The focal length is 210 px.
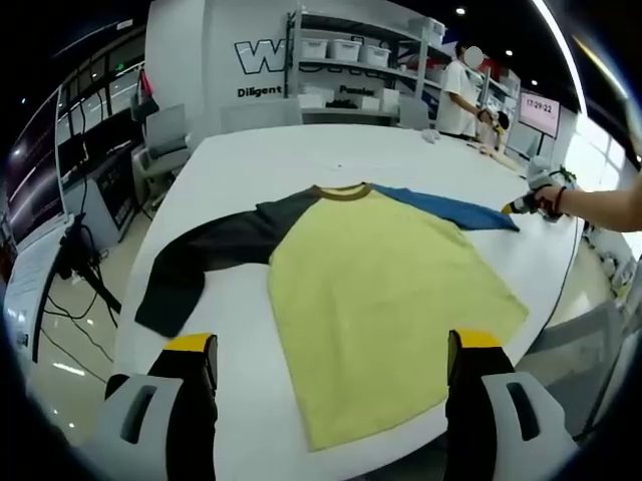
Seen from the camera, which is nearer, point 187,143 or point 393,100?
point 187,143

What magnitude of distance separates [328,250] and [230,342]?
7.44 inches

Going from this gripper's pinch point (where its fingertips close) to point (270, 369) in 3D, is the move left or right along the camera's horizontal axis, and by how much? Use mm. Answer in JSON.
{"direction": "left", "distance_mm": 55}

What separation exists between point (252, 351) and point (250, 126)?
1.112 metres

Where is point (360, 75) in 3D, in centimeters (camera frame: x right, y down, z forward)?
(47.3, -223.1, 221.4)

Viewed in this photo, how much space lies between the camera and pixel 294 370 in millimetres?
189

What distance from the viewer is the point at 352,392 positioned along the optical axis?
6.75 inches

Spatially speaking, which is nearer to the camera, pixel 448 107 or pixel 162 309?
pixel 162 309

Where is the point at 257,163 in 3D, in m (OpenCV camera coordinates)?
(-0.198, -0.223, 0.568)

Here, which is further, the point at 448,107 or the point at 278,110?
the point at 448,107

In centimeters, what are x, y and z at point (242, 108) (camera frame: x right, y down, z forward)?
(-44.3, -70.0, 91.0)

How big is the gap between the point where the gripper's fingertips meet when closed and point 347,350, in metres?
0.110

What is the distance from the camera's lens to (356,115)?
7.953 ft

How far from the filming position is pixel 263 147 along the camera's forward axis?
68.3 cm

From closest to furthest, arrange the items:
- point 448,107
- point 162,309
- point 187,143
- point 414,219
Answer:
1. point 162,309
2. point 414,219
3. point 448,107
4. point 187,143

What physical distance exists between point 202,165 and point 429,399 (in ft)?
2.532

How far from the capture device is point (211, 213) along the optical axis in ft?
1.242

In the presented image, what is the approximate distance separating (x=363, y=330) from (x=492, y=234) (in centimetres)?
38.7

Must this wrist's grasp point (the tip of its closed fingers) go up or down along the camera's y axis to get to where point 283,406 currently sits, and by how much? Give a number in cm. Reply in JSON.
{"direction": "down", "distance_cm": 11.2}

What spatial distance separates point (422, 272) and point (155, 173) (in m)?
2.040

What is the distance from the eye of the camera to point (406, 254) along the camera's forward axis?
1.047 feet

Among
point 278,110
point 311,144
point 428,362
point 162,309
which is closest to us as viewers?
point 428,362

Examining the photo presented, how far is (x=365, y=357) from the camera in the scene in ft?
0.659

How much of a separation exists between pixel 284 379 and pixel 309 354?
0.129ft

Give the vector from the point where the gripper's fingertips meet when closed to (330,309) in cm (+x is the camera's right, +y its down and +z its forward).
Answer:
(0.8, 3.2, 12.1)

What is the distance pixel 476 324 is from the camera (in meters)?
0.223

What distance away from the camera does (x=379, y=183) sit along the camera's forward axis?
0.498 meters
